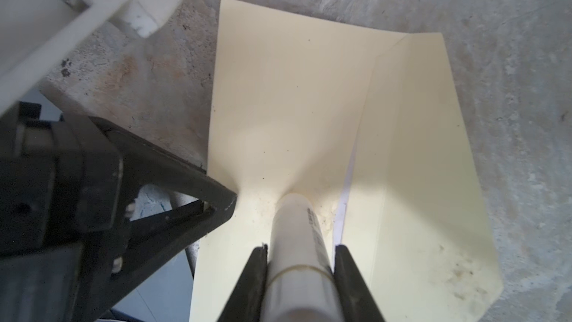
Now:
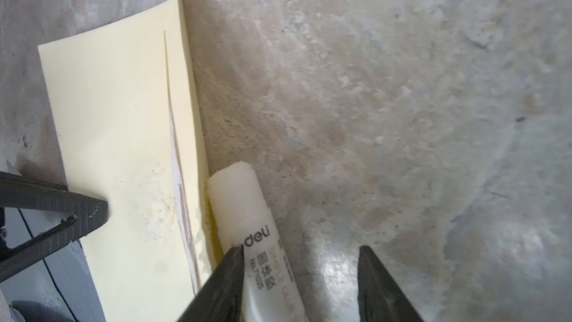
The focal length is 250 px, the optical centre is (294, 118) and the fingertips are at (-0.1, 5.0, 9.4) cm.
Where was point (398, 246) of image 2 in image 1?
[529, 296]
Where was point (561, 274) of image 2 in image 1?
out of view
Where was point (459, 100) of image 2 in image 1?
out of view
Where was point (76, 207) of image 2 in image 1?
[218, 197]
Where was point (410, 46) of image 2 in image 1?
out of view
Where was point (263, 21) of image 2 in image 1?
[482, 102]
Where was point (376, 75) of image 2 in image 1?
[555, 182]
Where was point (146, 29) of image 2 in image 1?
[358, 45]
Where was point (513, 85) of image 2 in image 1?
out of view
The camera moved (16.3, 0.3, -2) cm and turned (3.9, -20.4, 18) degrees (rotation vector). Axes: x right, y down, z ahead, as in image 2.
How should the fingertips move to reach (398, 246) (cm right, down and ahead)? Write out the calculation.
Match in image 1: (529, 296)
Lens distortion: small
Corrected for the turn = (529, 296) rotated by (-3.9, 20.4, -18) degrees = (943, 300)
Parallax in x = 943 − 398 = 545 px
Pixels from centre = 943 − 294 = 649 px
Depth = (focal length × move right − pixels from centre × move ahead) / parallax = (250 × 16.3 − 649 × (-2)) / 545 = (4075 − (-1298)) / 545 = 5373 / 545 = 9.9 cm
Right of the camera ≈ 4.1 cm
Down from the camera ≈ 4.7 cm
Offset = (right, down, depth) − fingertips = (4.1, 4.7, 9.9) − (-0.1, 5.0, 9.4) = (4.2, -0.3, 0.5) cm
Between the fingers? maybe
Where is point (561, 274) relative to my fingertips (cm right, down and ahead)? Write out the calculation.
Match in image 1: out of view, so can't triangulate
Depth by eye ≈ 8.0 cm
Right of the camera ≈ 8.6 cm
Down from the camera ≈ 4.7 cm
Offset = (right, down, depth) − fingertips = (8.6, 4.7, 8.0) − (-0.1, 5.0, 9.4) = (8.7, -0.3, -1.4) cm
Between the fingers? no
